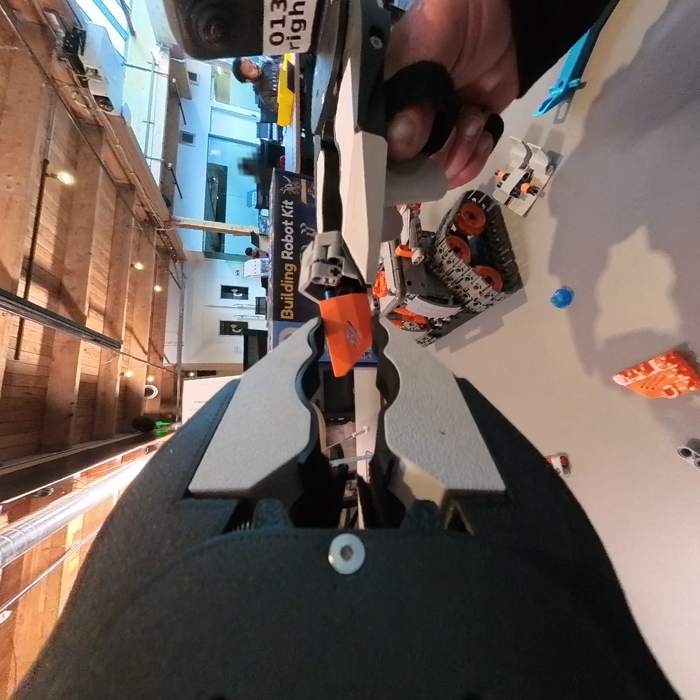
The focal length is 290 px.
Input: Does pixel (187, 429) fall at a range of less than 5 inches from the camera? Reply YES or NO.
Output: YES
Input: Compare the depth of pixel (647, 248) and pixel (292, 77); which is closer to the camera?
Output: Pixel (647, 248) sits closer.
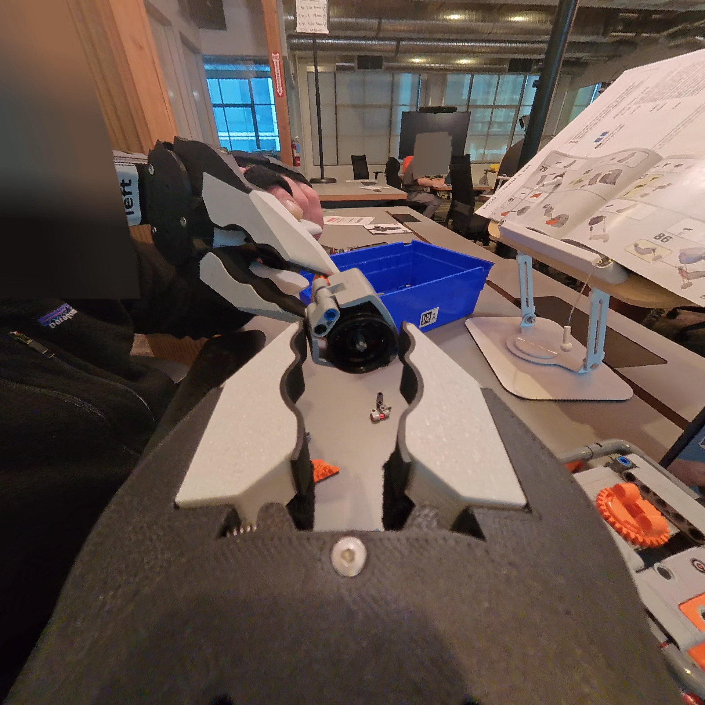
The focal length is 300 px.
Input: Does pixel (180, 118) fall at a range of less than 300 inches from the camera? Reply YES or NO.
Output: YES
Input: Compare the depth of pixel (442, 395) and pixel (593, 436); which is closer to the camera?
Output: Pixel (442, 395) sits closer.
